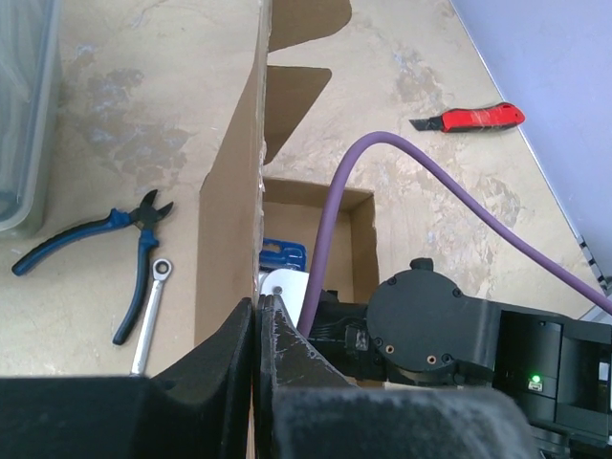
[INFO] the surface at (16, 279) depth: 35.7 centimeters
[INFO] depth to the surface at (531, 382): 23.8 centimeters
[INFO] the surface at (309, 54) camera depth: 53.7 centimeters
